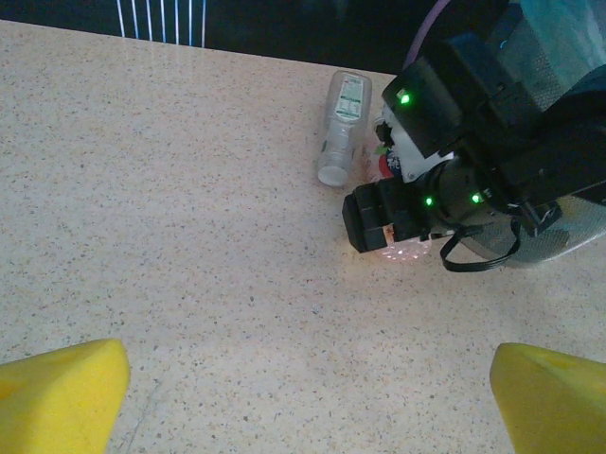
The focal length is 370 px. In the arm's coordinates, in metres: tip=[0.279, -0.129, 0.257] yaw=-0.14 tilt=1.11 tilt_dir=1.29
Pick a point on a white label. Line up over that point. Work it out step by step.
White label: pixel (347, 109)
Going straight down, the gripper lands at: (221, 442)
Error right in the image ≈ 0.101 m
Error up in the image ≈ 0.362 m
Image right, in the arm's axes = (cos(yaw), sin(yaw)) = (cos(-0.14), sin(-0.14)) = (0.990, -0.140)
Image up, in the arm's axes = (-sin(yaw), cos(yaw)) = (0.140, 0.990)
Move = error right · image right + error up · image up = 0.101 · (0.990, -0.140) + 0.362 · (0.140, 0.990) = (0.151, 0.344) m
New position = tip + move = (0.279, -0.129) + (0.151, 0.344) = (0.430, 0.215) m
Length of the move = √(0.151² + 0.344²) = 0.376 m
Lined up before the move (within 0.02 m)? 0.376 ≥ 0.02, so no
